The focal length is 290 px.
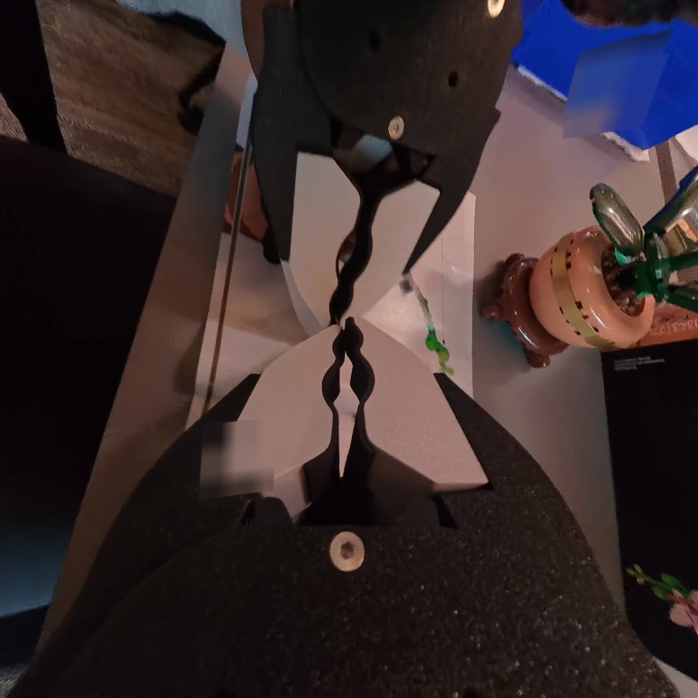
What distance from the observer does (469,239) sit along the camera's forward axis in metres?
0.241

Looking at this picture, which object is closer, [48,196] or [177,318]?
[177,318]

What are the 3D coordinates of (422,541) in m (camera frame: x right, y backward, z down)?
(0.013, -0.051, 0.033)

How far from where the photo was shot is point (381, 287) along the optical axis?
148 millimetres

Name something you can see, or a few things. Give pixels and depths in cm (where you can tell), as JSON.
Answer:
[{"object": "gold band", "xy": [564, 291]}, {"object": "black box", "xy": [657, 434], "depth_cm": 23.7}, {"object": "booklet", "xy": [415, 321], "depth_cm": 20.4}]

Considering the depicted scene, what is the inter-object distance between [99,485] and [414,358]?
0.140 m

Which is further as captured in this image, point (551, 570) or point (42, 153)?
point (42, 153)

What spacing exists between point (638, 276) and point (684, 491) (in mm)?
180

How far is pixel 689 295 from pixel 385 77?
0.187 metres

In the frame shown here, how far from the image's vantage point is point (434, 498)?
0.062m

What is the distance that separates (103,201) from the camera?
0.831 feet

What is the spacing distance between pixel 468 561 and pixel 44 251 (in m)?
0.327

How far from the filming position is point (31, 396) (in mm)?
215

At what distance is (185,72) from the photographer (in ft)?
3.015

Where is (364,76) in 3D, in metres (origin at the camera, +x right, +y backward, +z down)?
(0.005, -0.090, -0.084)

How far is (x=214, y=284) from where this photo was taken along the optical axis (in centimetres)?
15.5

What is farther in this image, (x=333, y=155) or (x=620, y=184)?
(x=620, y=184)

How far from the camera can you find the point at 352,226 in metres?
0.123
